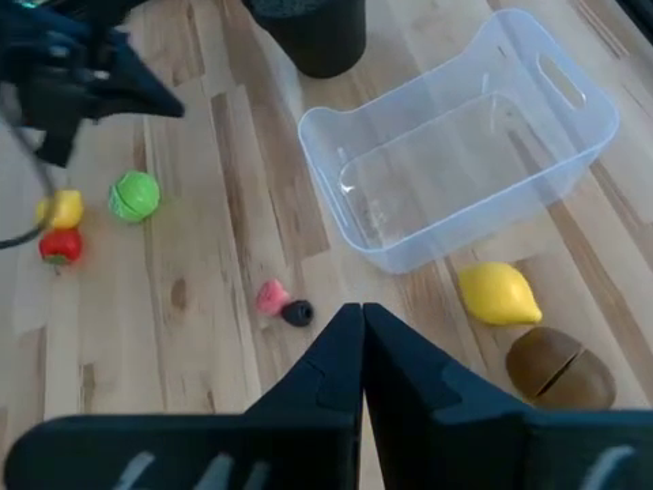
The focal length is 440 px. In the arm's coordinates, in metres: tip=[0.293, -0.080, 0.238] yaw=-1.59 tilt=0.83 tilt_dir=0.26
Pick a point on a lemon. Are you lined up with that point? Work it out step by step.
Lemon: pixel (499, 293)
Where the gripper would land, going straight down: (434, 404)
Gap right in the image ≈ 0.055 m
Gap up in the image ≈ 0.069 m
Image right, in the arm's axes = (cos(yaw), sin(yaw)) = (cos(-1.59), sin(-1.59)) = (-0.019, -1.000)
Image up, in the arm's axes = (-sin(yaw), cos(yaw)) = (1.000, -0.019)
Move = gap right × image right + gap up × image up = 0.055 × (-0.019, -1.000) + 0.069 × (1.000, -0.019) = (0.068, -0.056) m
New position = tip + move = (0.293, -0.080) + (0.068, -0.056) = (0.361, -0.136) m
Length of the move = √(0.068² + (-0.056)²) = 0.088 m
Lined up (within 0.02 m)? 0.088 ≥ 0.02, so no
